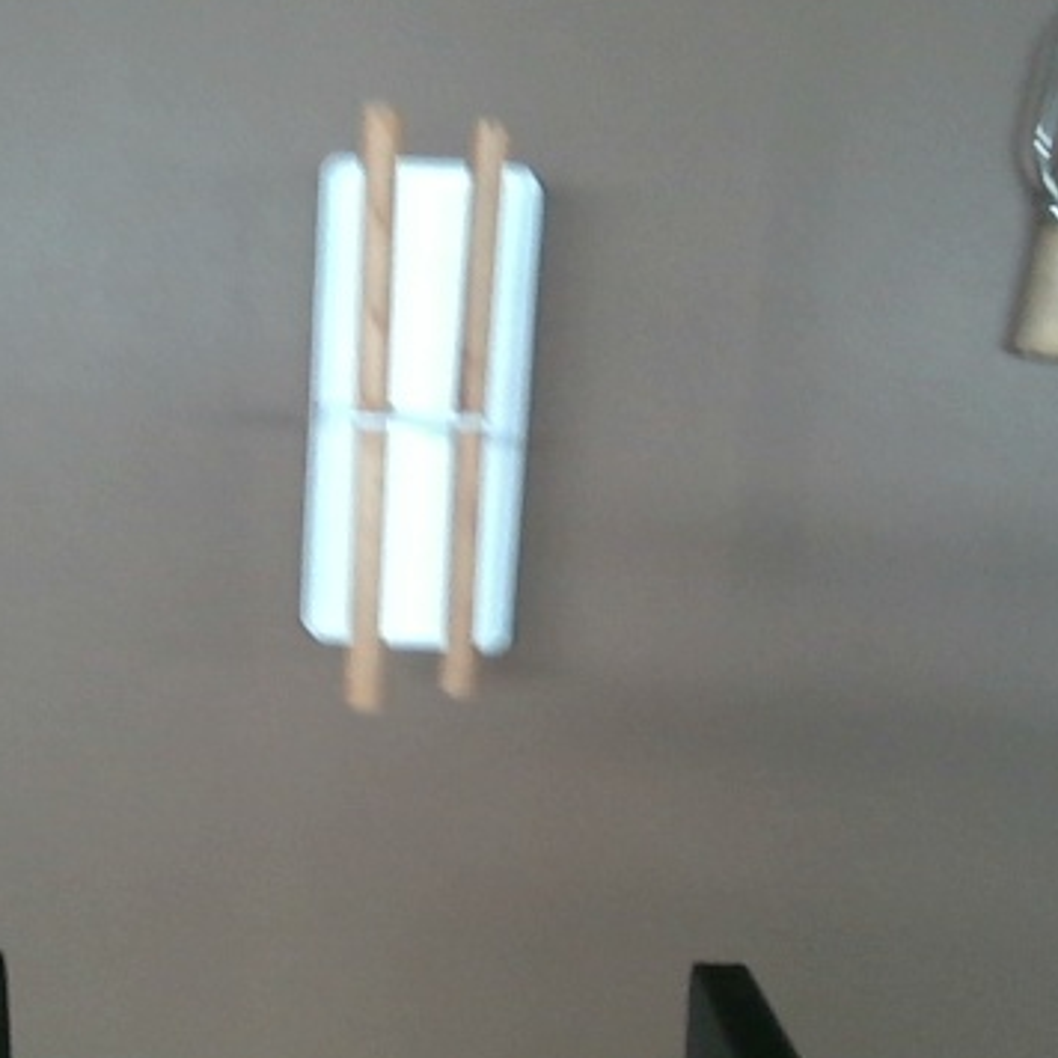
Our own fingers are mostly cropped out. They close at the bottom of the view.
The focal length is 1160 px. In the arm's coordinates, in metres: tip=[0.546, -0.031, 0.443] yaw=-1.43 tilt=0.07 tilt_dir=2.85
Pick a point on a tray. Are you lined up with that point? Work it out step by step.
Tray: at (423, 402)
Spot straight below the gripper: (424, 597)
Error right in the picture ≈ 0.001 m
Error up in the picture ≈ 0.095 m
Picture right, in the arm's axes = (cos(yaw), sin(yaw)) = (cos(-1.43), sin(-1.43)) = (0.140, -0.990)
Picture up, in the arm's axes = (-sin(yaw), cos(yaw)) = (0.990, 0.140)
Move = error right × picture right + error up × picture up = 0.001 × (0.140, -0.990) + 0.095 × (0.990, 0.140) = (0.094, 0.012) m
New position = tip + move = (0.546, -0.031) + (0.094, 0.012) = (0.640, -0.019) m
Distance to move = √(0.094² + 0.012²) = 0.095 m
Lined up (within 0.02 m)? 0.095 ≥ 0.02, so no
